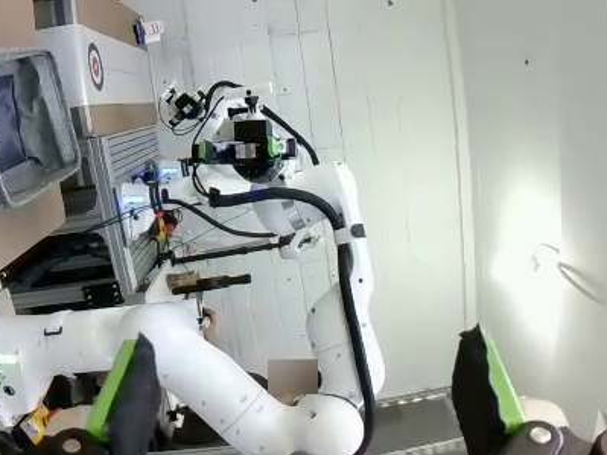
Identify whichever of pixel (127, 31) and pixel (314, 142) lies farther from the camera.
Answer:
Pixel (314, 142)
Give me the direct distance from pixel (235, 324) to pixel (388, 73). (Unit: metres)
Answer:
About 2.10m
Camera-to-pixel (235, 324) range? (Unit: metres)
Answer:
About 4.00m
